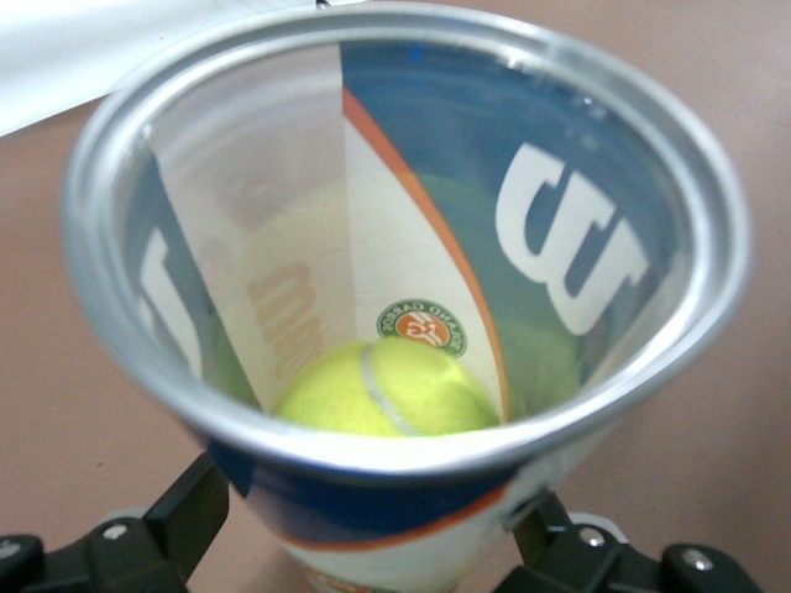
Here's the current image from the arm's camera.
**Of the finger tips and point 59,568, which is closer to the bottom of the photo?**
Point 59,568 is closer to the bottom edge than the finger tips.

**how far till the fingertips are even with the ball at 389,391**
That'd be 2.4 cm.

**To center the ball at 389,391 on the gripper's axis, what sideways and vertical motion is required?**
Move 0.7 cm right and 2.6 cm up.

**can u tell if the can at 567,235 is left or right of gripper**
Right, as far as I can tell.

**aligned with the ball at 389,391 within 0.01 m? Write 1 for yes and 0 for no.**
0

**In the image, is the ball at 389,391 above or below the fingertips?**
In the image, the ball at 389,391 is above the fingertips.

